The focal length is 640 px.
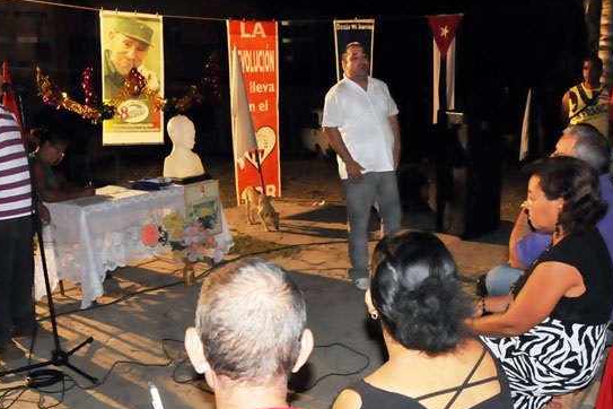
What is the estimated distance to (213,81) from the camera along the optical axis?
659 centimetres

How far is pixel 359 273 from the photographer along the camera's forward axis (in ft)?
17.3

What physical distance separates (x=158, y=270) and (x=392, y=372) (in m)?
4.49

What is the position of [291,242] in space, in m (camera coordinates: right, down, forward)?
(-0.15, 0.40, 6.64)

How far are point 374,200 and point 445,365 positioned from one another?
11.8 feet

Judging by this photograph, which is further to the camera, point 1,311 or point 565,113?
point 565,113

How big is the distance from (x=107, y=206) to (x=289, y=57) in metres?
10.0

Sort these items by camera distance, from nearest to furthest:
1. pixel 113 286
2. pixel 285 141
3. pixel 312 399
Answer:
pixel 312 399, pixel 113 286, pixel 285 141

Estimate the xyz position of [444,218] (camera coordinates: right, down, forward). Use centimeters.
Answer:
(147, 15, 677)

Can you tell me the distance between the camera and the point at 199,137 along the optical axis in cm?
1318

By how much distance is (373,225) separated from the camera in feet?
23.9

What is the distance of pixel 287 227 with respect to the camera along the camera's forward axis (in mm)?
7277

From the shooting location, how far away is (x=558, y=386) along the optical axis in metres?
2.62

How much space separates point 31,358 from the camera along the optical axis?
166 inches

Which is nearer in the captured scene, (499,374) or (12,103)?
(499,374)

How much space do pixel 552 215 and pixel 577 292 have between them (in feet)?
1.24

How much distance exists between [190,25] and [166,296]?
8877mm

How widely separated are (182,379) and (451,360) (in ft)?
8.31

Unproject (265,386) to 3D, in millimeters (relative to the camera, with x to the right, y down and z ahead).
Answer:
(-87, 390, 1354)

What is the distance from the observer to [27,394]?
12.4 ft

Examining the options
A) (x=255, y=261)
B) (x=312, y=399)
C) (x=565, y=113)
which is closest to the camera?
(x=255, y=261)

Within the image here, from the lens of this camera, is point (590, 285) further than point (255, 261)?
Yes

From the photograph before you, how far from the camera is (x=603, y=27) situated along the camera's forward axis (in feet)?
25.0
